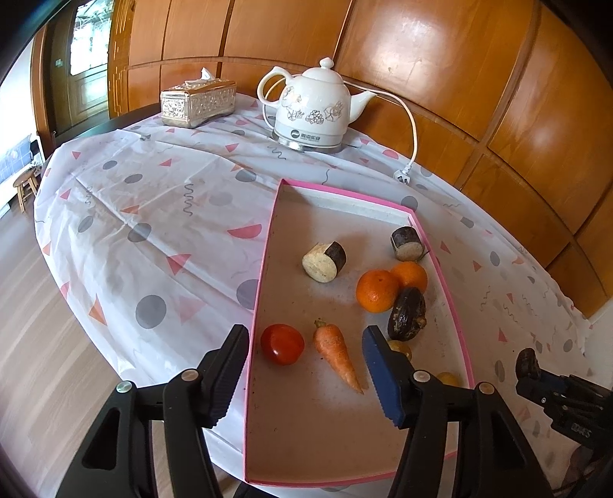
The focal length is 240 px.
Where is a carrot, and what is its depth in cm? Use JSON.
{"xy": [337, 354], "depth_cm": 15.9}
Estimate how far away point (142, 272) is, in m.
0.181
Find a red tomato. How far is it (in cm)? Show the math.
Pixel: (282, 343)
Edges: (262, 332), (300, 355)
Span in the image = √((300 - 262)² + (355 - 332)²) = 44 px
Real span ≈ 3.0 cm
Distance = focal length × real span / span in the image = 240 × 3.0 / 44 = 16.4 cm
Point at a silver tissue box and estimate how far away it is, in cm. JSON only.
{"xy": [198, 102], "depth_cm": 38.1}
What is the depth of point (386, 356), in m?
0.087
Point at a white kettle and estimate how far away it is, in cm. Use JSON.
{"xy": [318, 105], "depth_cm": 34.3}
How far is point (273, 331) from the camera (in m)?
0.155
